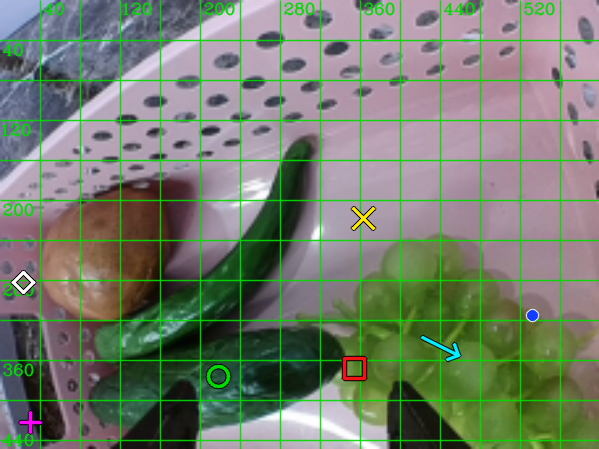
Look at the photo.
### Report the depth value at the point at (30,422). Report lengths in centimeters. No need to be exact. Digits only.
14

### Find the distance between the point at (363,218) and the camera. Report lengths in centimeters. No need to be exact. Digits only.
15

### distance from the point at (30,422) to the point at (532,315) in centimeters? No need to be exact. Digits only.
24

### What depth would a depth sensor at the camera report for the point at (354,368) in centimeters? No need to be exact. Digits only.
12

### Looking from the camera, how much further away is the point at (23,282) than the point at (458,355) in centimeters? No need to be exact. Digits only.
7

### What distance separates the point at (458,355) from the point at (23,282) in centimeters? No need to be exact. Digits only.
22

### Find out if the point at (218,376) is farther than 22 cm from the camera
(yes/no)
no

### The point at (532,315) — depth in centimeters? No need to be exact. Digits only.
11

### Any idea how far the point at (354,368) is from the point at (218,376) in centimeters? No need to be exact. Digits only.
5

